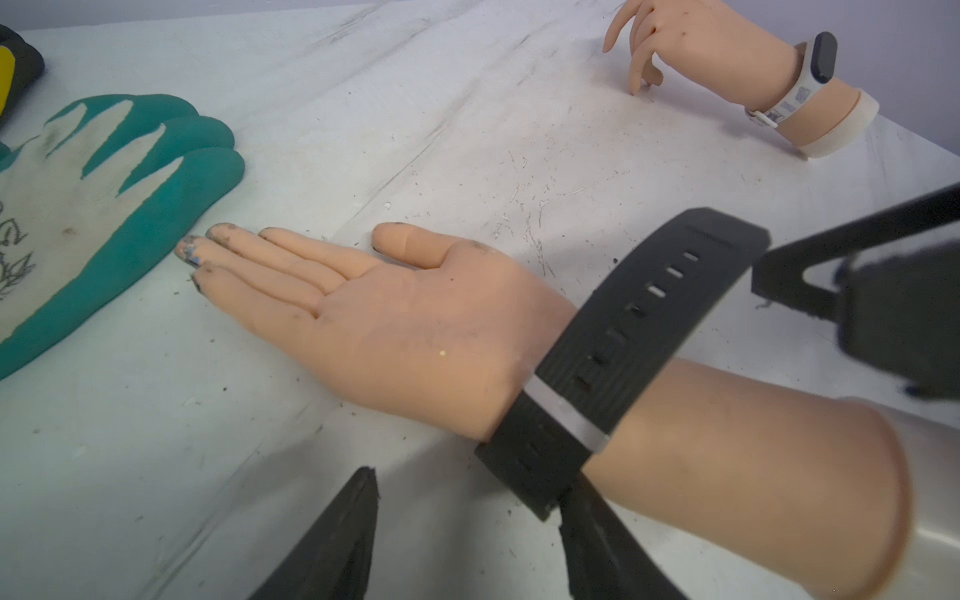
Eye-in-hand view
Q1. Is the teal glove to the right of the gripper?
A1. no

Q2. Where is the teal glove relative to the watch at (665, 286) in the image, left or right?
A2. left

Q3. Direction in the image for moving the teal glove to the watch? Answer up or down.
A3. down

